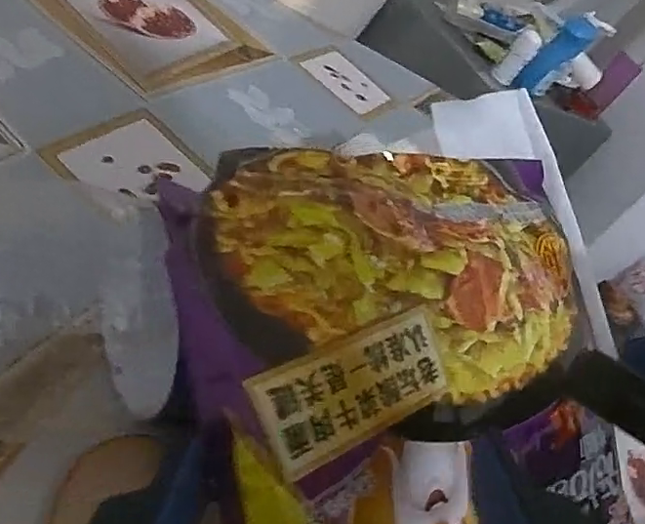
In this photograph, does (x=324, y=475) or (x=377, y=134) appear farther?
(x=377, y=134)

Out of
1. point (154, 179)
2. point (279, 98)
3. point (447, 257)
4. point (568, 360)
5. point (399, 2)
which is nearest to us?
point (447, 257)

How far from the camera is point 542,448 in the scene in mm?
171

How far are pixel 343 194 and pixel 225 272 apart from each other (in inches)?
1.56

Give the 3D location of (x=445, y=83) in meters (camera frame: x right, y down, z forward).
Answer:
(0.206, -0.303, 0.975)

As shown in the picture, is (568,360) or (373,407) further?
(568,360)

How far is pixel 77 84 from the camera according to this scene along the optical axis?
26.3cm

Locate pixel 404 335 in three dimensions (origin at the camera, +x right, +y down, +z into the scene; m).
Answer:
(0.019, 0.017, 0.141)

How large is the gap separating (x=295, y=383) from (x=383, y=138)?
287mm

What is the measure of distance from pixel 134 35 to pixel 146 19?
2.5cm

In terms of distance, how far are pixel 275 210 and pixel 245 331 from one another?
0.100 feet

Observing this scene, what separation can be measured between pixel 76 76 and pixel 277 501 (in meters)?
0.232

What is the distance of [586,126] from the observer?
1.174 m

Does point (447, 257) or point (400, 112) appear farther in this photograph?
point (400, 112)

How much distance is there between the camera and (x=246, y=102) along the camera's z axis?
1.067ft

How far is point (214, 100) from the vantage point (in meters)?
0.312

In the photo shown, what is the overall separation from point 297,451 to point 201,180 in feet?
0.562

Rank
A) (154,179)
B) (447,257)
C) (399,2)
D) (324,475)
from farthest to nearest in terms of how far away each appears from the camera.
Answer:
(399,2), (154,179), (447,257), (324,475)

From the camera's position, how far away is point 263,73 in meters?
0.358

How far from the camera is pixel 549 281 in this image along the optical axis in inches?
7.39

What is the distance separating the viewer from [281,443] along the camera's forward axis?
0.118 meters

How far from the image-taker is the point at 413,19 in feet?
3.316

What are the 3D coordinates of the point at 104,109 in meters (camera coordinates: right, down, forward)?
(-0.100, -0.071, 0.261)
